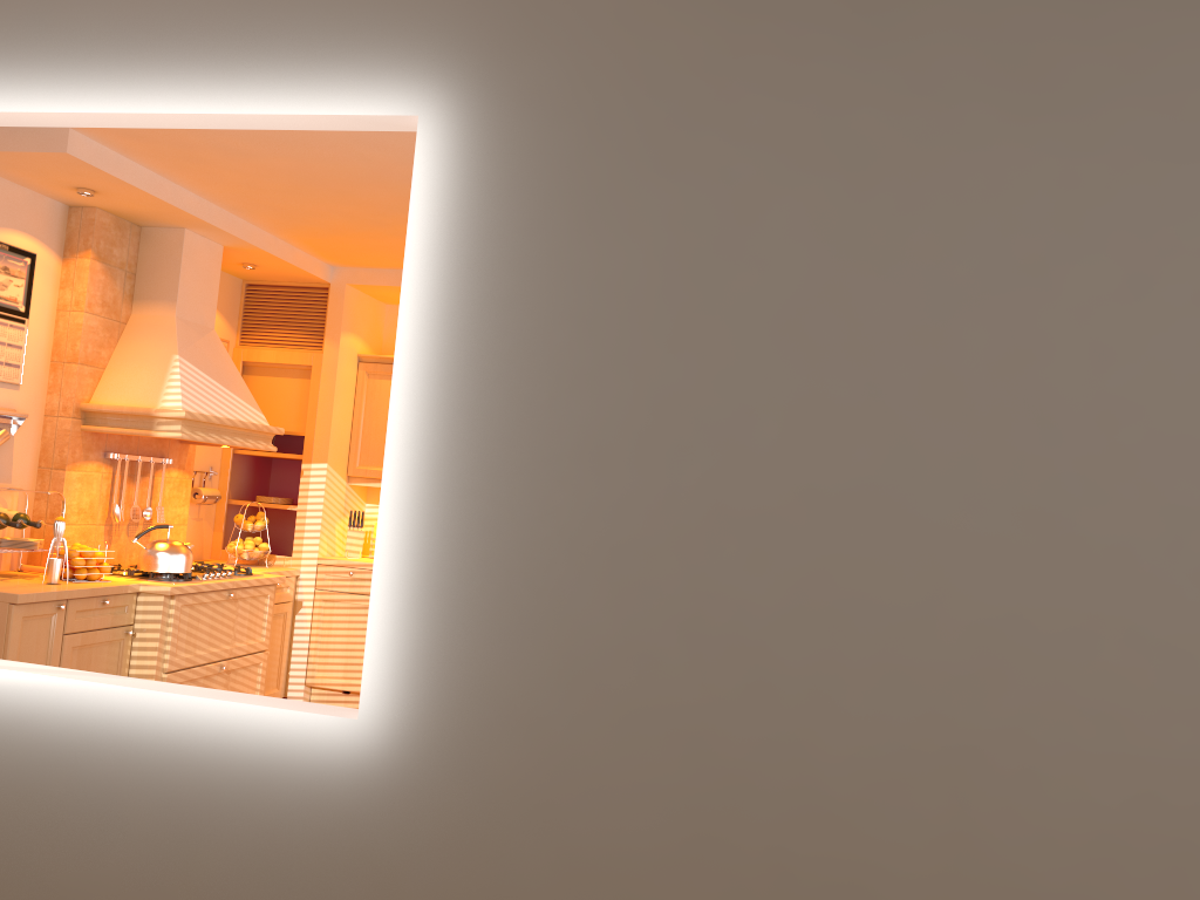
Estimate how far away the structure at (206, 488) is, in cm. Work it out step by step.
Edge pixels: (208, 468), (208, 504)
Real span ≈ 20.9 cm
Span in pixels = 504 - 468 = 36 px
Focal length ≈ 1040 px
Distance = focal length × real span / span in pixels = 1040 × 20.9 / 36 = 603.8 cm
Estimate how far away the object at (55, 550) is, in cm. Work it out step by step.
Edge pixels: (56, 519), (55, 583)
Real span ≈ 27.4 cm
Span in pixels = √((56 - 55)² + (583 - 519)²) = 64 px
Distance = focal length × real span / span in pixels = 1040 × 27.4 / 64 = 445.2 cm
